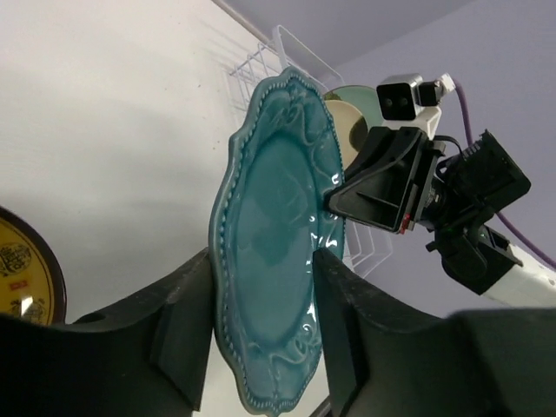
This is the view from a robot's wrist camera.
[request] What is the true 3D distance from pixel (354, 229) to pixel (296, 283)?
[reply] Roughly 69.8 cm in a straight line.
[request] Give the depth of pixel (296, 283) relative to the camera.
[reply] 22.4 cm or so.
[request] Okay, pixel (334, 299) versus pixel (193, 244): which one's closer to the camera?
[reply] The closer one is pixel (334, 299).
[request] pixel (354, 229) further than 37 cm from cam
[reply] Yes.
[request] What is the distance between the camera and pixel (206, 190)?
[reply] Close to 43.7 cm.
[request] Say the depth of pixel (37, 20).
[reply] It's about 30.1 cm away.
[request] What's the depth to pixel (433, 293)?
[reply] Around 81.0 cm.
